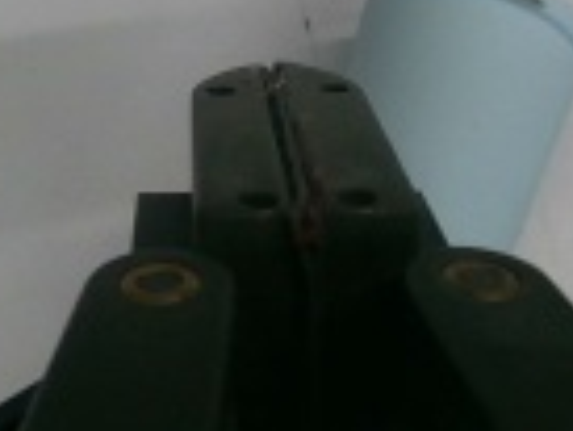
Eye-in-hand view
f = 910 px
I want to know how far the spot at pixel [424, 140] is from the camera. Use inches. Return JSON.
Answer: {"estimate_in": 4.2}
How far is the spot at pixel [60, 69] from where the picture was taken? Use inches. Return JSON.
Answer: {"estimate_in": 5.1}
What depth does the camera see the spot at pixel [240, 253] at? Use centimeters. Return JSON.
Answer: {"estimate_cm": 7.7}
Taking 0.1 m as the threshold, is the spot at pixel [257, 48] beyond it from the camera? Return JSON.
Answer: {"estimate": true}
